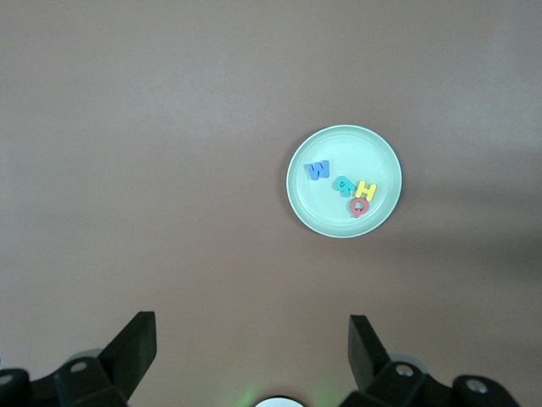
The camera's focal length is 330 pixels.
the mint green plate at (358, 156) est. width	20 cm
